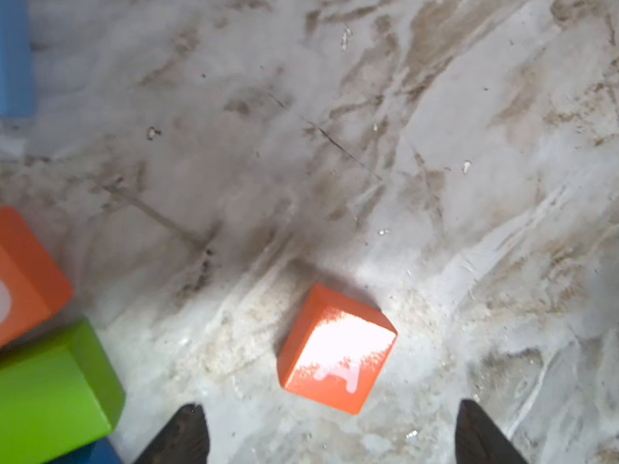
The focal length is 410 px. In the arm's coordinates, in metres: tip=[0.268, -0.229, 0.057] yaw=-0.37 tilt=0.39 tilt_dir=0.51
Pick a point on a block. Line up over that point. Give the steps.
Block: pixel (336, 349)
Going straight down, the gripper lands at: (305, 348)
Error right in the picture ~ 0.010 m
Error up in the picture ~ -0.001 m
Picture right, in the arm's axes = (cos(yaw), sin(yaw)) = (cos(-0.37), sin(-0.37)) = (0.932, -0.362)
Picture up, in the arm's axes = (-sin(yaw), cos(yaw)) = (0.362, 0.932)
Move = error right * picture right + error up * picture up = 0.010 * (0.932, -0.362) + (-0.001) * (0.362, 0.932) = (0.009, -0.005) m
New position = tip + move = (0.268, -0.229) + (0.009, -0.005) = (0.277, -0.234) m
Length of the move = sqrt(0.009**2 + (-0.005)**2) = 0.010 m
Lined up before moving (within 0.02 m)? 0.010 < 0.02, so yes
